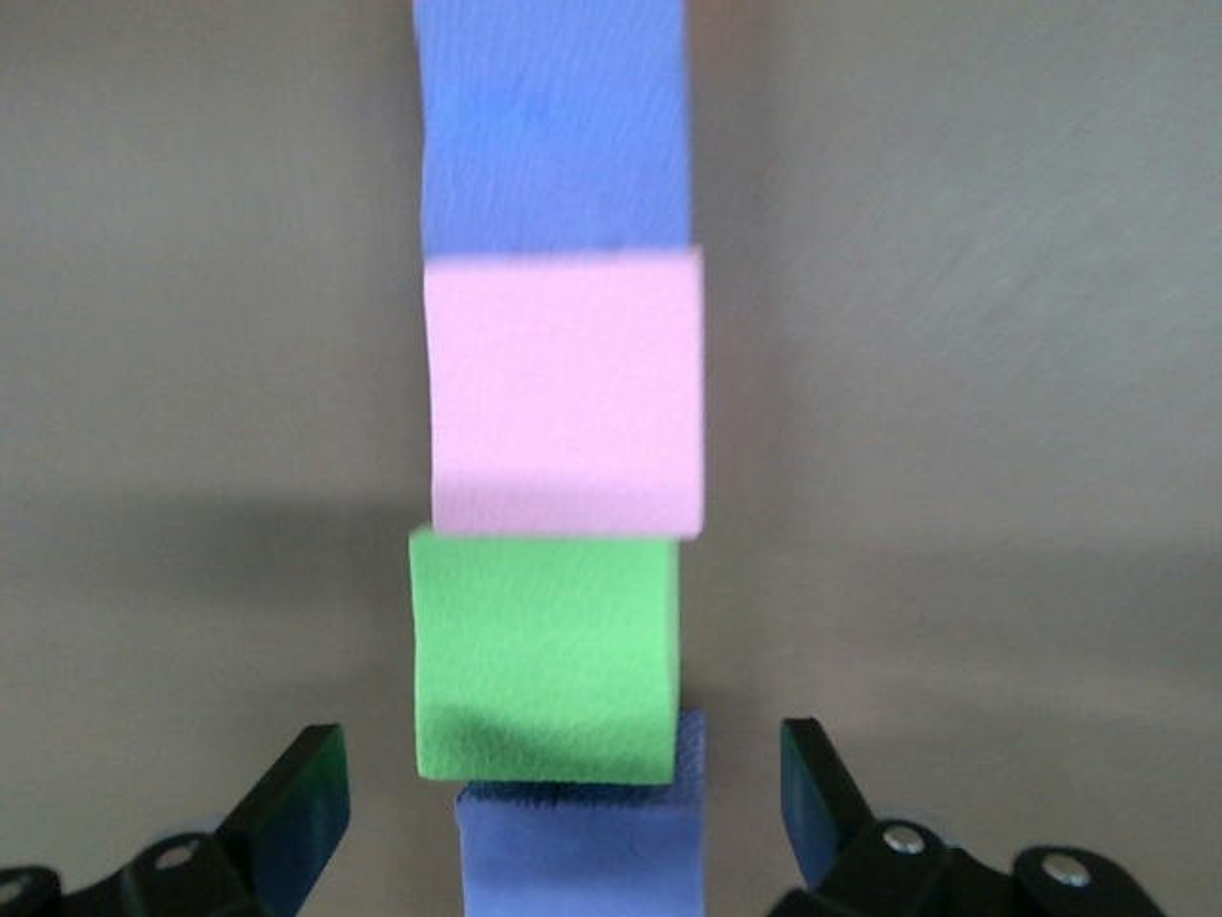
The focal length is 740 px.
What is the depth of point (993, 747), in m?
0.22
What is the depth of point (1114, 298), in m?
0.20
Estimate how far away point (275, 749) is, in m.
0.24
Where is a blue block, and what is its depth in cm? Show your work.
Position in the image: (577, 849)
Opposite edges: (455, 813), (703, 813)
Size in pixels = 703 - 455 = 248 px
Physical size ≈ 6.0 cm
Distance from the camera = focal length × physical size / size in pixels = 740 × 6.0 / 248 = 17.9 cm
